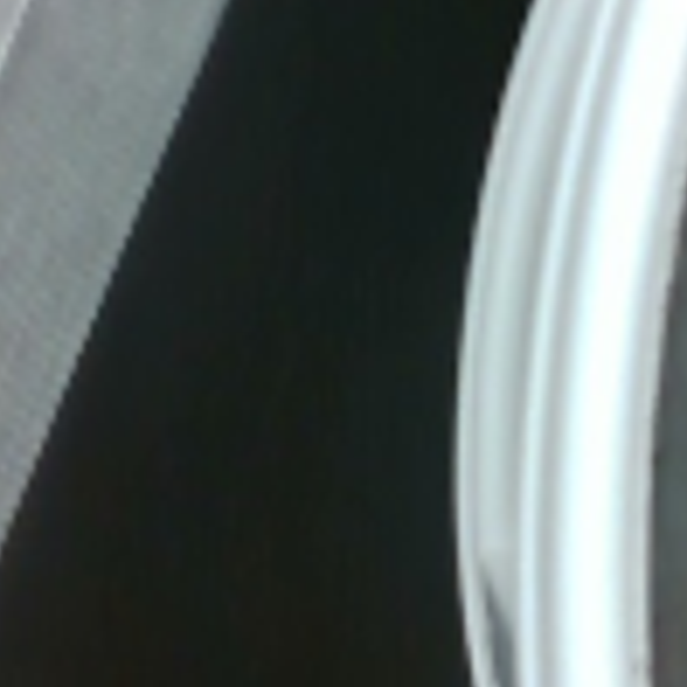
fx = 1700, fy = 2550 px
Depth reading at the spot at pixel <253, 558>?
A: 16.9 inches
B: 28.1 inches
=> A: 16.9 inches
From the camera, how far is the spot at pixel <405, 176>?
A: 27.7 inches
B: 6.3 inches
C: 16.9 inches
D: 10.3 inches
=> C: 16.9 inches
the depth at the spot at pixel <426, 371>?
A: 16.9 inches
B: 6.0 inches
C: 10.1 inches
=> A: 16.9 inches
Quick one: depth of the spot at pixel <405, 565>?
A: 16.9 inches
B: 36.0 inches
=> A: 16.9 inches
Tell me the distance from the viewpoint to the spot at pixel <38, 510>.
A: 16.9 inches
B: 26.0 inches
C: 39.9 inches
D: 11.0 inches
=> A: 16.9 inches
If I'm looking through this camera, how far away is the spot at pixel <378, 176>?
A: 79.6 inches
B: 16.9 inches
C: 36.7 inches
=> B: 16.9 inches
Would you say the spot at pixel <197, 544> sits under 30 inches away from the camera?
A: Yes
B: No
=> A: Yes
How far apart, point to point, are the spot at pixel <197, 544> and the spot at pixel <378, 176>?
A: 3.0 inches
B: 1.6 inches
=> A: 3.0 inches
